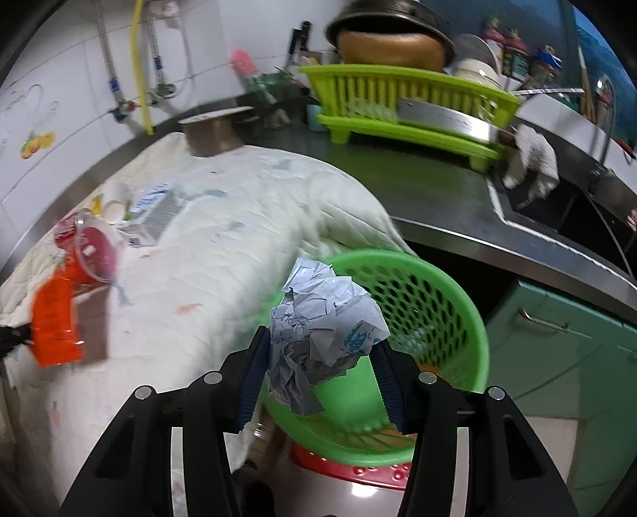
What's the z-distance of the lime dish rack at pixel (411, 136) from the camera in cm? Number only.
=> 37.6
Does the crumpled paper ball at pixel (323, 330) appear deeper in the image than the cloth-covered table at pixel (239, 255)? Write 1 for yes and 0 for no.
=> 0
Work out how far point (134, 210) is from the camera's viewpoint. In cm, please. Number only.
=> 27.6
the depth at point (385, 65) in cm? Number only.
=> 29.8
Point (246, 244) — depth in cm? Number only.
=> 26.2
